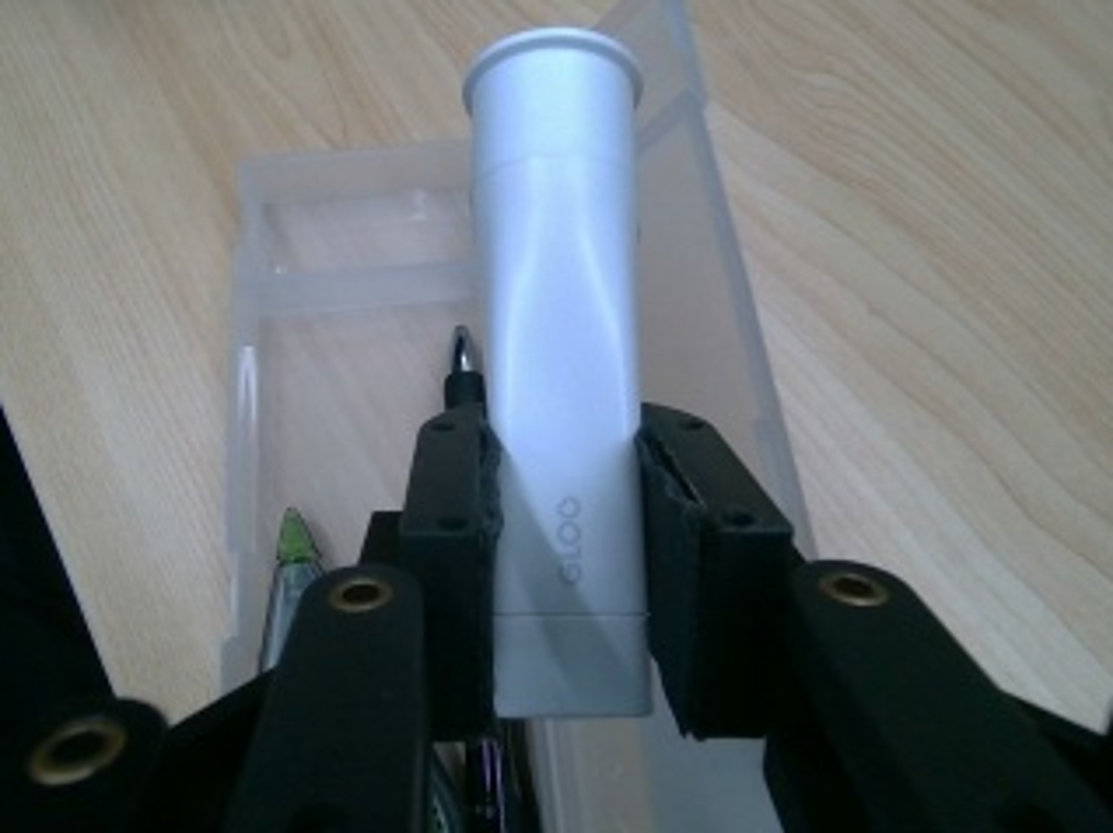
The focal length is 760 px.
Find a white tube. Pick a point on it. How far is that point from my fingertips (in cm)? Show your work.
Where the fingertips would meet: at (555, 457), depth: about 11.2 cm
White tube: at (554, 78), depth: about 10.2 cm
Forward = object depth - fingertip depth = 10.2 - 11.2 = -1.0 cm
Right of the fingertips: about -0.1 cm
Down from the fingertips: about -5.2 cm
Total distance = sqrt(forward^2 + right^2 + down^2) = sqrt((-1.0)^2 + (-0.1)^2 + (-5.2)^2) = 5.3 cm
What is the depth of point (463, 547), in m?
0.074
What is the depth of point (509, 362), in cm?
9.8
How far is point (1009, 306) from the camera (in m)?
0.228
